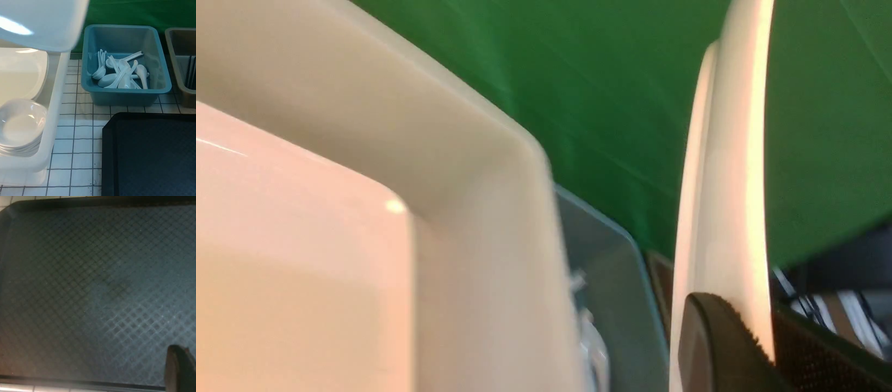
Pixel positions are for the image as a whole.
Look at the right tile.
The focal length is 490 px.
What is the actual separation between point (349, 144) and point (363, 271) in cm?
11.4

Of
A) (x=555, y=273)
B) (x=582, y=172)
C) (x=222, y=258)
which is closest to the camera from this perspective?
(x=222, y=258)

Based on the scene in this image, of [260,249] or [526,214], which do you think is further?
[526,214]

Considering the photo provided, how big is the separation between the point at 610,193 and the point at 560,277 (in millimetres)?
214

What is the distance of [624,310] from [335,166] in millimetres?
411

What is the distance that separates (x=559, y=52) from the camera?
42.8cm

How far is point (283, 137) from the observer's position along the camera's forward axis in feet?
1.35

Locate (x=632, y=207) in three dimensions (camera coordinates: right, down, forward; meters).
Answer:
(0.107, 0.007, 0.614)

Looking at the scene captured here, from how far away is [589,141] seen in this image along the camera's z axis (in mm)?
517

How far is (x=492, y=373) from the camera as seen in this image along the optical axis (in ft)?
1.33

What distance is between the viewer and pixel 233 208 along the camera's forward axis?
1.118 feet

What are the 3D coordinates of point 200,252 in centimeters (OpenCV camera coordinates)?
(-22.1, 3.2, 31.5)

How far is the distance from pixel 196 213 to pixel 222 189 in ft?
0.08

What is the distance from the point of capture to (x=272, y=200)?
1.192ft

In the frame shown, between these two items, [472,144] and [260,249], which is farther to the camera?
[472,144]

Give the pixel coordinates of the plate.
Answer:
(730,163)

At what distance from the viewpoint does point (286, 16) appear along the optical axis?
33.1cm

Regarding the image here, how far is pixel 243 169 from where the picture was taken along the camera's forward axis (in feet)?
1.17
